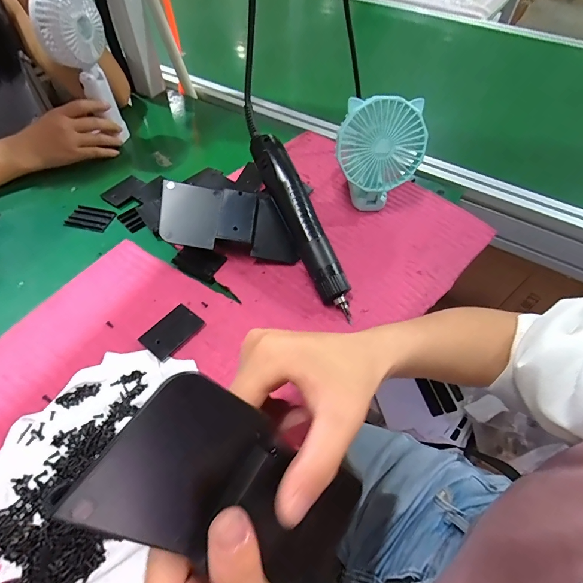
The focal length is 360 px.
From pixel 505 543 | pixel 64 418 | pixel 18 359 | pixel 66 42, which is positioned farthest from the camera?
pixel 66 42

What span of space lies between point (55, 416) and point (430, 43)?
111.7cm

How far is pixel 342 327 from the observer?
37.0 centimetres

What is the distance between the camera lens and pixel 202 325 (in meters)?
0.366

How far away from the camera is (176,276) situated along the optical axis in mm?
406

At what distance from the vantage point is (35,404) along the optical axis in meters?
0.318

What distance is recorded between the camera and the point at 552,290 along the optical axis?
842mm

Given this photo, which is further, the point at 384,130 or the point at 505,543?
the point at 384,130

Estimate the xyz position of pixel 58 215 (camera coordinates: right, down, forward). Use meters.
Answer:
(-0.302, -0.098, 0.469)

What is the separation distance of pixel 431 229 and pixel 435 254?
0.043 m

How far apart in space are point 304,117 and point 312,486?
1.915ft

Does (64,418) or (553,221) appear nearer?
(64,418)

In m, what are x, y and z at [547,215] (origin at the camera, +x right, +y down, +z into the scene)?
(0.340, -0.101, 0.479)

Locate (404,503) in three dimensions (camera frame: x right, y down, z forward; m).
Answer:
(0.137, 0.258, 0.440)

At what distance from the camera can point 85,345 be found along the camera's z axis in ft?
1.158

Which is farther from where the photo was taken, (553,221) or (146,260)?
(553,221)

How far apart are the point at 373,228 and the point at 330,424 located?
31.7 centimetres

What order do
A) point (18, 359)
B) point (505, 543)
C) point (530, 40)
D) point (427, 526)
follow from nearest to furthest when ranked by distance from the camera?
point (505, 543)
point (18, 359)
point (427, 526)
point (530, 40)

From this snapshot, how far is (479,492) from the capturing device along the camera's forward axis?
0.405 meters

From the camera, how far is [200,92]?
671 millimetres

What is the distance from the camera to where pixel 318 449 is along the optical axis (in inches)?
7.09

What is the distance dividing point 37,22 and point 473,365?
1.939ft

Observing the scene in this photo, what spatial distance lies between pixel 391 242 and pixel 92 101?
0.448 m
